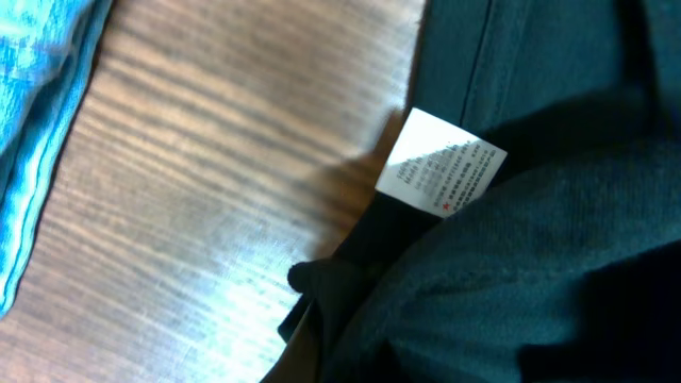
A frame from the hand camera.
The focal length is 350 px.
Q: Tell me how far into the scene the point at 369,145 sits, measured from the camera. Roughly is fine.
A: 0.11 meters
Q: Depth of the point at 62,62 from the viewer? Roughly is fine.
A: 0.09 meters
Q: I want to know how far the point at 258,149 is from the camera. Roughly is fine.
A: 0.12 meters
